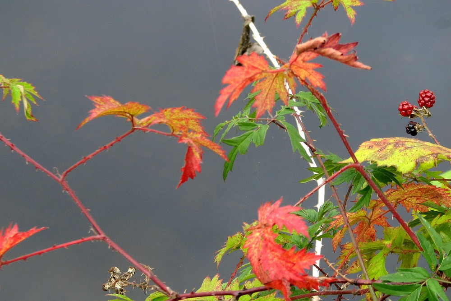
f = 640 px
- the green leaf at 396,289 depth (from camera): 20in
- depth at the red thorny stem at 361,167: 20in
- d(the orange leaf at 113,108, the green leaf at 396,289): 10in
- the orange leaf at 113,108 depth: 19in
- 3D dist the point at 2,246 to the red thorny stem at 361,167: 11in
- estimated depth of the point at 2,246: 19in
- range to the point at 423,194: 25in
- camera depth of the point at 254,63: 18in
